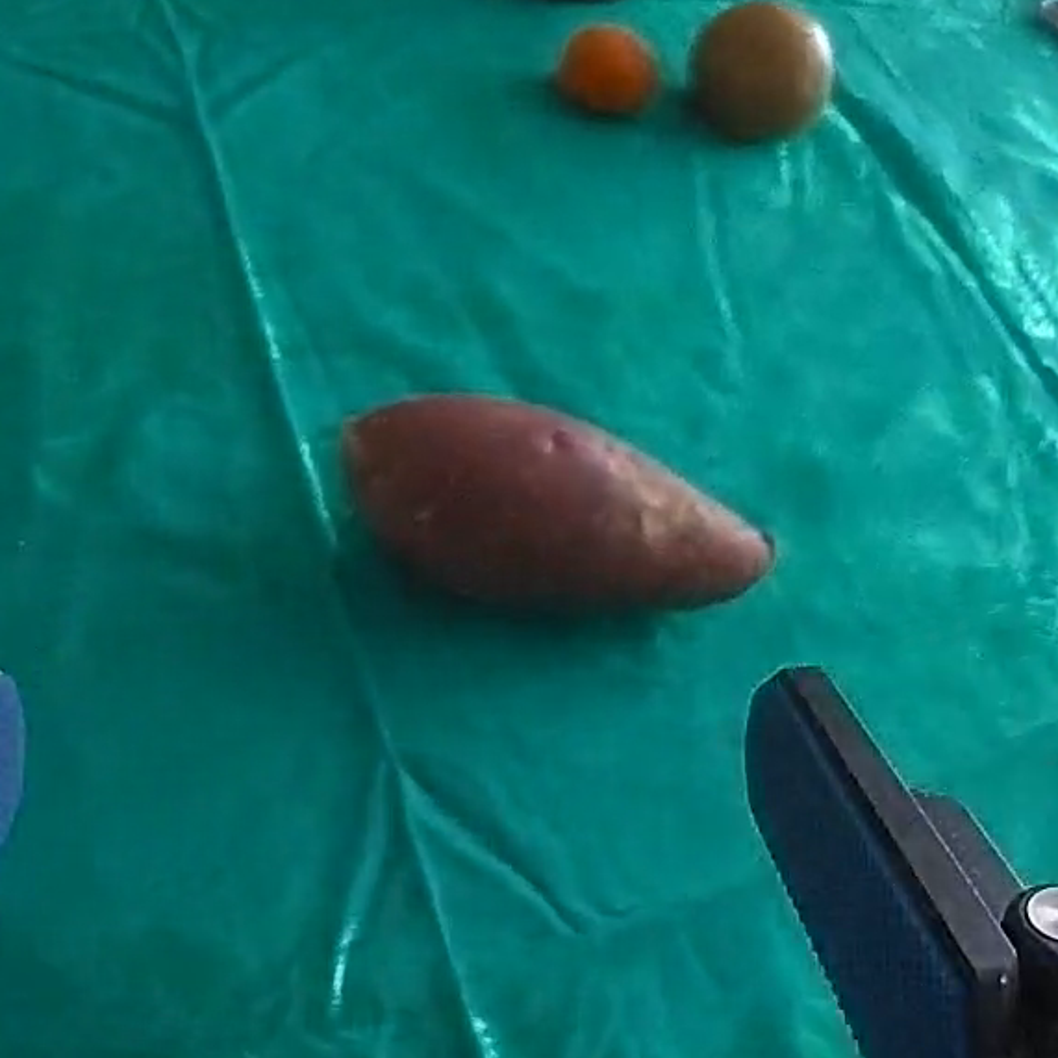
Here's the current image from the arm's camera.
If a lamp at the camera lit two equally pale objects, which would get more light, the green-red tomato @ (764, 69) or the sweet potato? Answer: the sweet potato
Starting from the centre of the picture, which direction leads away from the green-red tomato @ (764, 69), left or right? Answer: left
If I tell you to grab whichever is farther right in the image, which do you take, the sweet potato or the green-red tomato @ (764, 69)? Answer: the green-red tomato
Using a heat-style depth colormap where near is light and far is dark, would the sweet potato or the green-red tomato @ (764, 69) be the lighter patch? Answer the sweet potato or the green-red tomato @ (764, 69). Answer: the sweet potato
